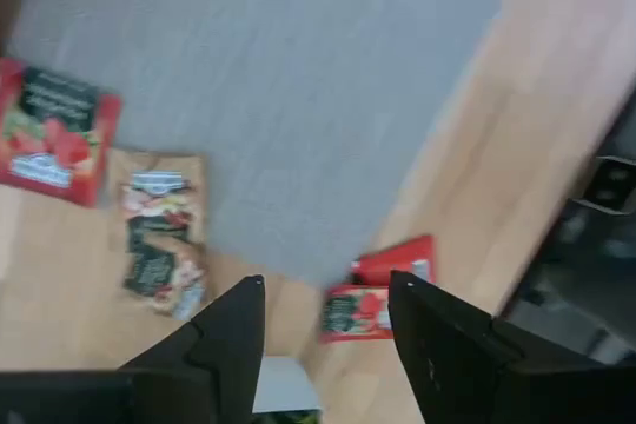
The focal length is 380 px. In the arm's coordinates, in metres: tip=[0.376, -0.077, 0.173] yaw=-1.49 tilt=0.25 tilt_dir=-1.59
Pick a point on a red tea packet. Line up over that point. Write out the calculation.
Red tea packet: at (48, 130)
Spot straight below the gripper: (241, 154)
Gap right in the image ~ -0.119 m
Gap up in the image ~ 0.023 m
Image right, in the arm's axes = (cos(yaw), sin(yaw)) = (cos(-1.49), sin(-1.49)) = (0.081, -0.997)
Image up, in the arm's axes = (-sin(yaw), cos(yaw)) = (0.997, 0.081)
Move = gap right * image right + gap up * image up = -0.119 * (0.081, -0.997) + 0.023 * (0.997, 0.081) = (0.013, 0.121) m
Goal = tip + move = (0.376, -0.077) + (0.013, 0.121) = (0.389, 0.044) m
Distance to move = sqrt(0.013**2 + 0.121**2) = 0.122 m
Already lined up (within 0.02 m)? 0.122 >= 0.02, so no
